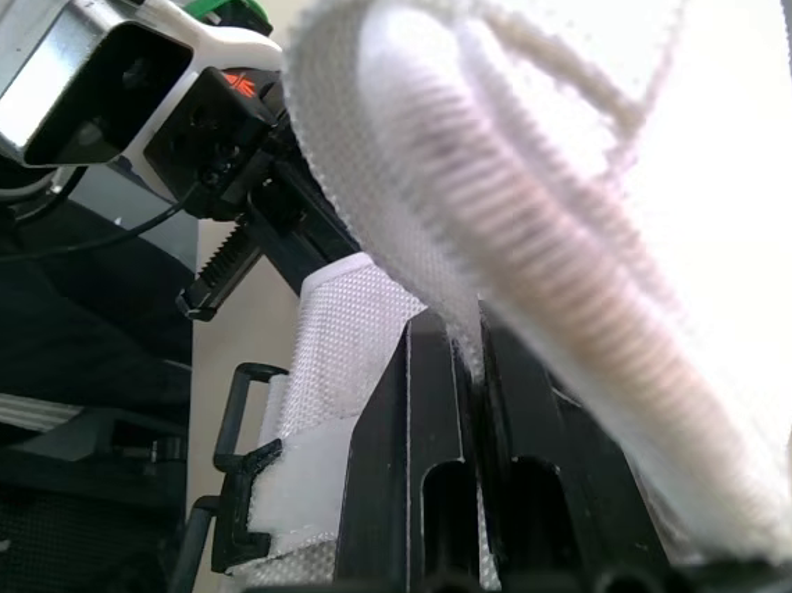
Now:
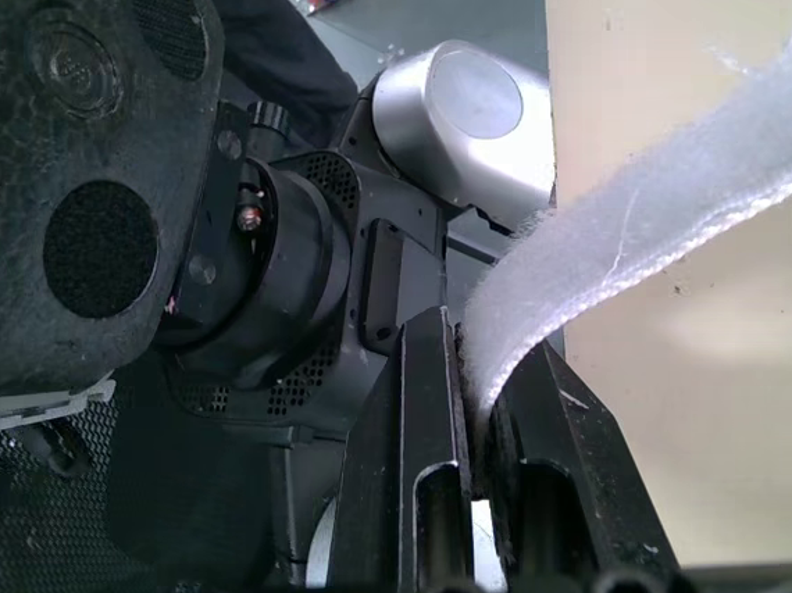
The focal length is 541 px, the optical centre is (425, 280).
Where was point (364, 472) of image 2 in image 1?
on the gripper
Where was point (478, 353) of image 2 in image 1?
moved
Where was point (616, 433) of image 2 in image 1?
on the gripper
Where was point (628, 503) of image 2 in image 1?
on the gripper
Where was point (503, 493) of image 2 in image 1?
on the gripper
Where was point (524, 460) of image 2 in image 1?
on the gripper
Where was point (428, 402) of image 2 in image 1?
on the gripper
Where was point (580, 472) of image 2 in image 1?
on the gripper
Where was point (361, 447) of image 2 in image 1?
on the gripper
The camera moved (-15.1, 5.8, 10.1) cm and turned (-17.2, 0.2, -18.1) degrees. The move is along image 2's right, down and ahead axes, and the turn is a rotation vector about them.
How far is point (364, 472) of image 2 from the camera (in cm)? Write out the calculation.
In image 1: it moves with the camera, so can't triangulate
Estimated depth ≈ 6.3 cm
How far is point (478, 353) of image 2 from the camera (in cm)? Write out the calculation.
In image 1: it moved, so can't triangulate
Estimated depth ≈ 7.5 cm
